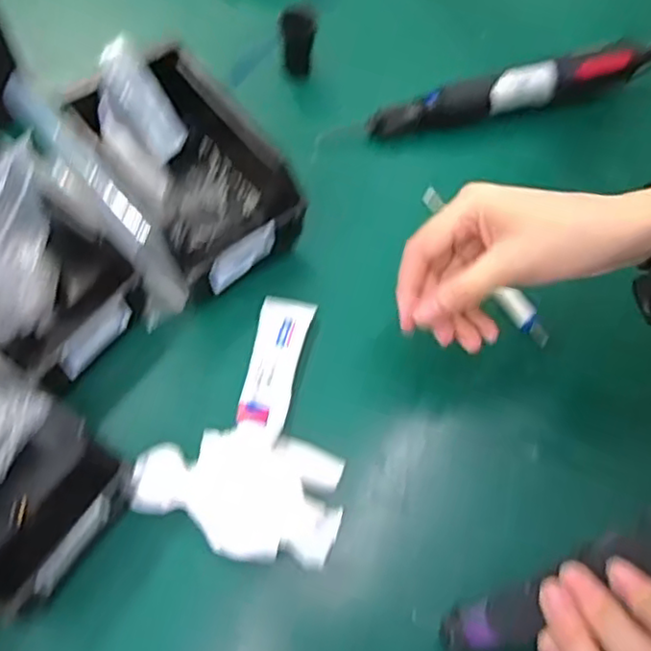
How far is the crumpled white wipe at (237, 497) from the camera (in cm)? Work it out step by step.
Edges: (137, 460), (338, 533)
Actual size ≈ 13.4 cm
Size in the image = √((338 - 137)² + (533 - 460)²) = 214 px
Focal length ≈ 660 px
Distance = focal length · actual size / size in the image = 660 · 13.4 / 214 = 41.3 cm
